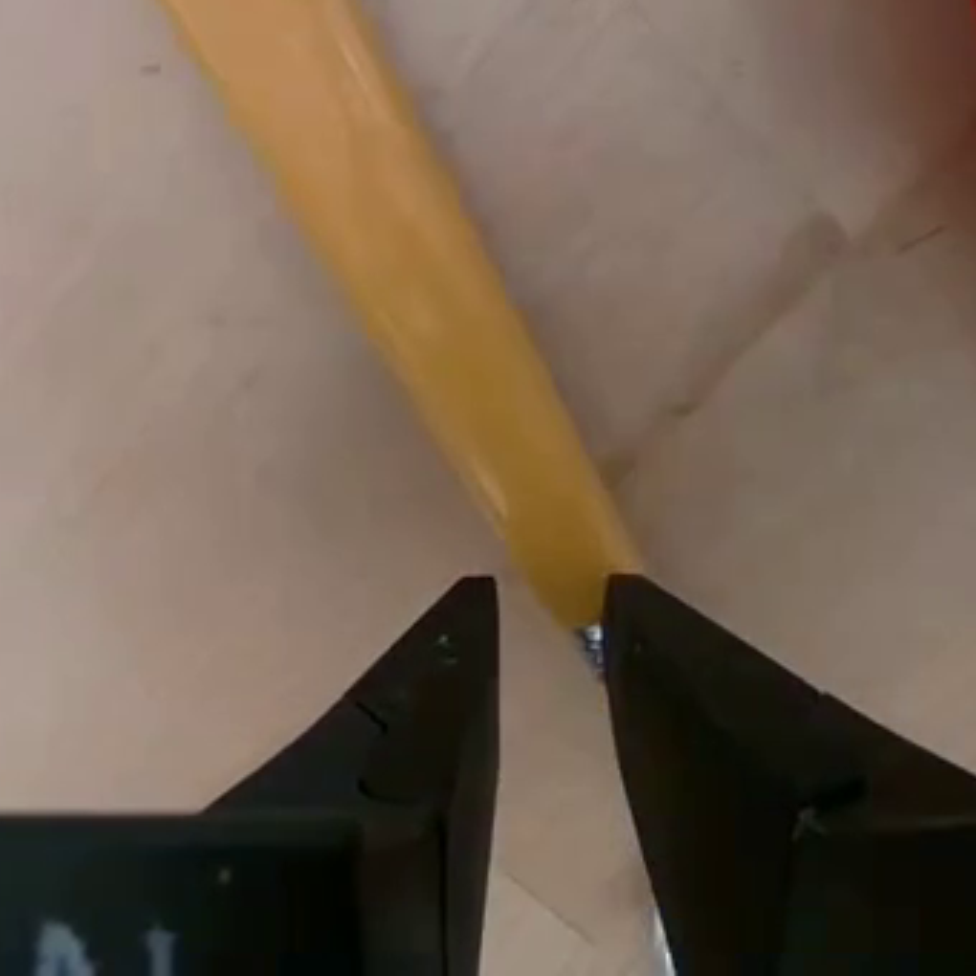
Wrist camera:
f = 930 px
Moving the orange handle near column 552, row 552 toward the spoon near column 400, row 259: is that a move to the left or to the right in this view?
A. left B. right
A
Looking from the spoon near column 400, row 259 in the image, is the orange handle near column 552, row 552 up or down?
A. down B. up
A
